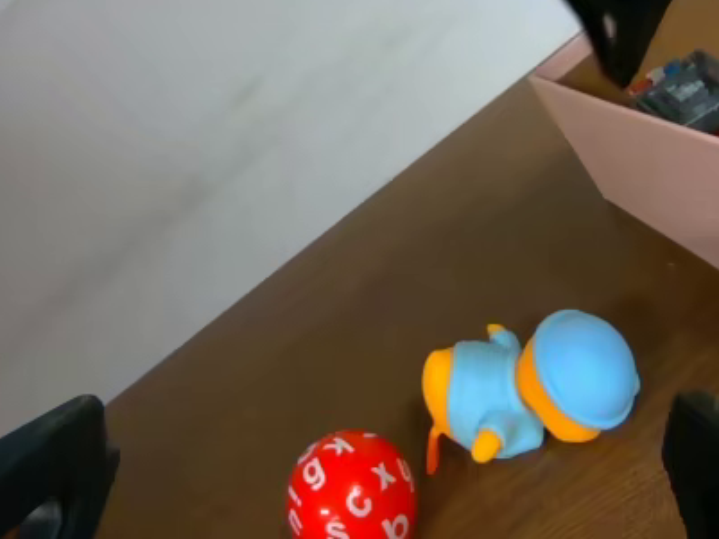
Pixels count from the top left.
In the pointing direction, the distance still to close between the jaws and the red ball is 10.7cm.
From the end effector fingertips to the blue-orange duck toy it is 19.5cm.
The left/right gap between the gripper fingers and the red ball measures 1.9cm left.
